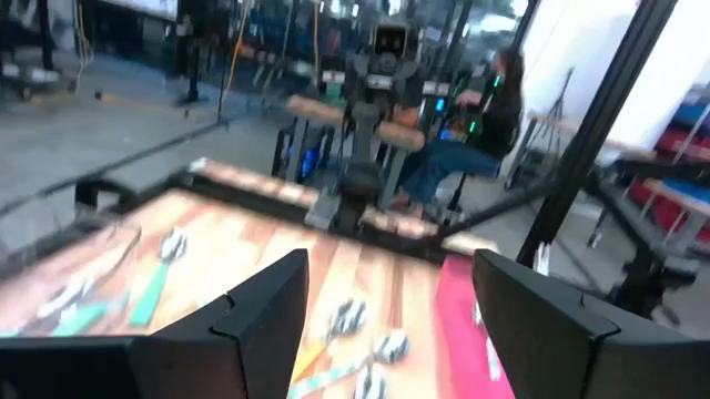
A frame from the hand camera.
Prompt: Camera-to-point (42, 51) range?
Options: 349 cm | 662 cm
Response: 349 cm

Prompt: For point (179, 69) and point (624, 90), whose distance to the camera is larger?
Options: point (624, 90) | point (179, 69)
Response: point (179, 69)

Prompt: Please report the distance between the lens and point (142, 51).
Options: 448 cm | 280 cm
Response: 448 cm

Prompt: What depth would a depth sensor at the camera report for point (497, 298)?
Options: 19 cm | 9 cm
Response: 9 cm

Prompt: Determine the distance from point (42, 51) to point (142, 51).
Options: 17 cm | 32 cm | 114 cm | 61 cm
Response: 114 cm

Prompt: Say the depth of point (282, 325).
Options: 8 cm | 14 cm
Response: 8 cm

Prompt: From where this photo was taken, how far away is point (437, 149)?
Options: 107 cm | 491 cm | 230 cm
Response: 230 cm

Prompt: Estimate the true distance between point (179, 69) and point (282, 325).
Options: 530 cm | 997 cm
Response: 530 cm

